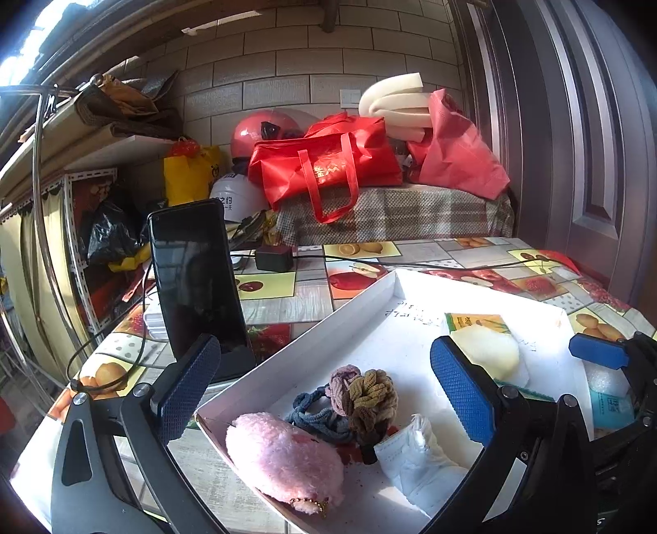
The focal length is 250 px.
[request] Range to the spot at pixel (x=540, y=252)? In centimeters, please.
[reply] Roughly 46.4 centimeters from the viewpoint.
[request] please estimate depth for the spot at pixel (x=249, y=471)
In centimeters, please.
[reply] Depth: 8.8 centimeters.
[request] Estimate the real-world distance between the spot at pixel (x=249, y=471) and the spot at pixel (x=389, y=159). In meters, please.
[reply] Straight line: 0.709 meters.
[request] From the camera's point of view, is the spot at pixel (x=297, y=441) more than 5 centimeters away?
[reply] Yes
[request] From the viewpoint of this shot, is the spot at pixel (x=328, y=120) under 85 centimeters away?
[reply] Yes
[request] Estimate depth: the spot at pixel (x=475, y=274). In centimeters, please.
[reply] Close to 40.6 centimeters.
